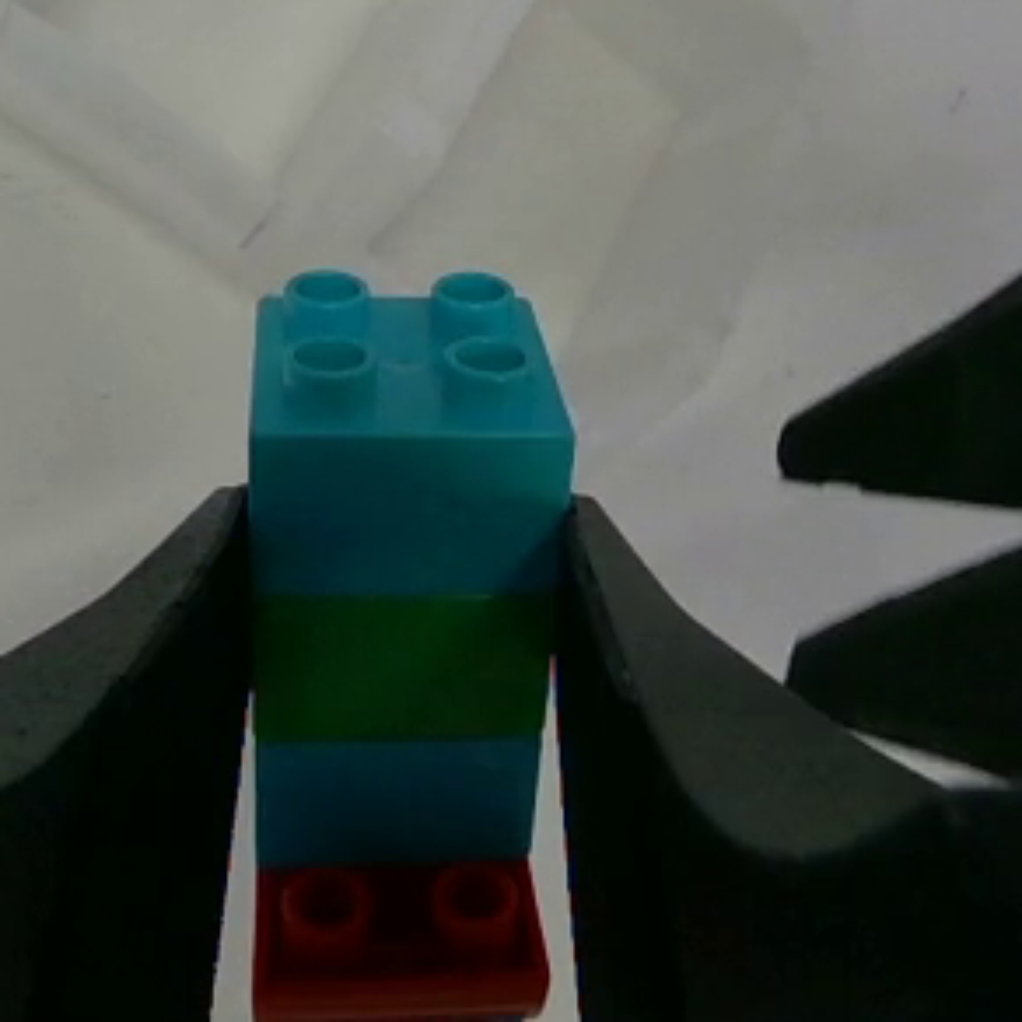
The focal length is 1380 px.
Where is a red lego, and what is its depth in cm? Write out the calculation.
Location: (390, 939)
Edge pixels: (258, 950), (545, 940)
Apparent span = sqrt((545 - 258)^2 + (950 - 940)^2) = 287 px
Physical span ≈ 3.1 cm
Depth = focal length * physical span / apparent span = 1380 * 3.1 / 287 = 14.9 cm
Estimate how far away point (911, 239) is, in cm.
60.2
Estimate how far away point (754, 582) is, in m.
0.524
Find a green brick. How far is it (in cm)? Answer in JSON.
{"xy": [351, 666], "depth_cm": 14.1}
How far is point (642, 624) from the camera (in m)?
0.104
